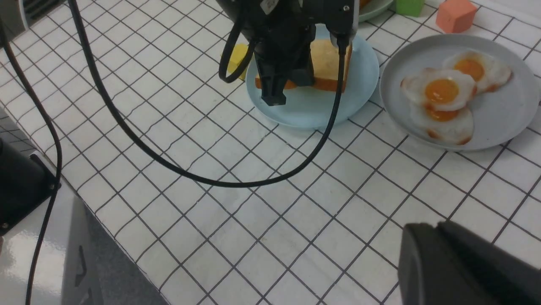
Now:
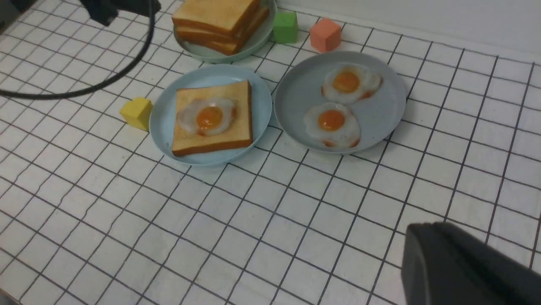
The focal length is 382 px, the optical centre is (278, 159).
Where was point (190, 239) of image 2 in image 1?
[263, 198]
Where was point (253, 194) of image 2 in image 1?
[337, 168]
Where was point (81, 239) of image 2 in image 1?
[160, 170]
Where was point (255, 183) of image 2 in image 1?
[341, 157]
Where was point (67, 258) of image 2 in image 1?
[145, 185]
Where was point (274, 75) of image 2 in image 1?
[386, 47]
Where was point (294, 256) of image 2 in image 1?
[367, 245]
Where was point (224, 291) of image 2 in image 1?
[287, 258]
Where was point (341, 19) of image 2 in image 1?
[477, 1]
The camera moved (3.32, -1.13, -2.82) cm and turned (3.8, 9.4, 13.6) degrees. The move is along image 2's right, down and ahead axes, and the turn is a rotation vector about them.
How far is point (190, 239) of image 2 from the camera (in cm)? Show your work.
Same point in image 1: (263, 198)
Lens distortion: small
With the camera's turn undone = (263, 198) rotated by (-3.8, -9.4, -13.6) degrees = (212, 235)
Parallax in x = 212 - 190 = 22 px
Pixels from centre = 212 - 278 = -66 px
Depth = (focal length * move right - pixels from centre * move ahead) / parallax = (382 * 3.32 - (-66) * (-2.82)) / 22 = (1268.24 - 186.12) / 22 = 1082.12 / 22 = 49.2 cm
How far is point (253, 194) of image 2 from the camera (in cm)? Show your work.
Same point in image 1: (337, 168)
Lens distortion: small
With the camera's turn undone = (337, 168) rotated by (-3.8, -9.4, -13.6) degrees = (278, 186)
Parallax in x = 278 - 253 = 25 px
Pixels from centre = 278 - 278 = 0 px
Depth = (focal length * move right - pixels from centre * move ahead) / parallax = (382 * 3.32 - 0 * (-2.82)) / 25 = (1268.24 - 0) / 25 = 1268.24 / 25 = 50.7 cm
